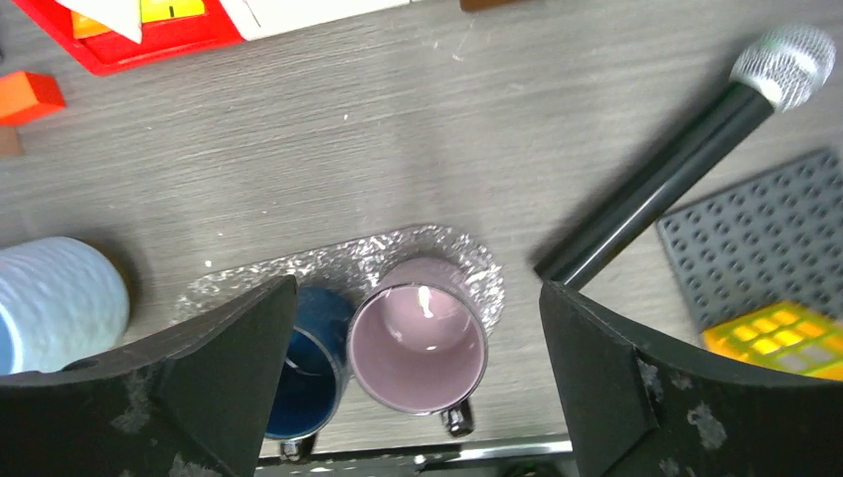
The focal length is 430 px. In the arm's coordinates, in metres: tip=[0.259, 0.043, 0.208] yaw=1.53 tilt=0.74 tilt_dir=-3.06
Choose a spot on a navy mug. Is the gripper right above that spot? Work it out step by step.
Navy mug: pixel (314, 373)
Where the gripper would land: (447, 223)
Gap right in the image ~ -0.110 m
Gap up in the image ~ -0.127 m
Image right, in the arm's axes = (cos(yaw), sin(yaw)) = (cos(1.53), sin(1.53)) = (0.041, 0.999)
Image up, in the arm's axes = (-sin(yaw), cos(yaw)) = (-0.999, 0.041)
Move = gap right * image right + gap up * image up = -0.110 * (0.041, 0.999) + (-0.127) * (-0.999, 0.041) = (0.122, -0.115) m
Goal = tip + move = (0.259, 0.043) + (0.122, -0.115) = (0.381, -0.072) m
Length of the move = sqrt(0.122**2 + (-0.115)**2) = 0.168 m
Lined up (within 0.02 m)? 0.168 >= 0.02, so no
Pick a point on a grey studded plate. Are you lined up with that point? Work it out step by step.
Grey studded plate: pixel (754, 240)
Where the gripper would land: (447, 223)
Gap right in the image ~ 0.228 m
Gap up in the image ~ -0.009 m
Image right, in the arm's axes = (cos(yaw), sin(yaw)) = (cos(1.53), sin(1.53)) = (0.041, 0.999)
Image up, in the arm's axes = (-sin(yaw), cos(yaw)) = (-0.999, 0.041)
Move = gap right * image right + gap up * image up = 0.228 * (0.041, 0.999) + (-0.009) * (-0.999, 0.041) = (0.018, 0.227) m
Goal = tip + move = (0.259, 0.043) + (0.018, 0.227) = (0.277, 0.270) m
Length of the move = sqrt(0.018**2 + 0.227**2) = 0.228 m
Lined up (within 0.02 m)? 0.228 >= 0.02, so no
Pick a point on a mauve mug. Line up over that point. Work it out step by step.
Mauve mug: pixel (417, 335)
Where the gripper would land: (447, 223)
Gap right in the image ~ -0.025 m
Gap up in the image ~ -0.095 m
Image right, in the arm's axes = (cos(yaw), sin(yaw)) = (cos(1.53), sin(1.53)) = (0.041, 0.999)
Image up, in the arm's axes = (-sin(yaw), cos(yaw)) = (-0.999, 0.041)
Move = gap right * image right + gap up * image up = -0.025 * (0.041, 0.999) + (-0.095) * (-0.999, 0.041) = (0.094, -0.029) m
Goal = tip + move = (0.259, 0.043) + (0.094, -0.029) = (0.353, 0.014) m
Length of the move = sqrt(0.094**2 + (-0.029)**2) = 0.098 m
Lined up to begin with (within 0.02 m)? 0.098 >= 0.02, so no
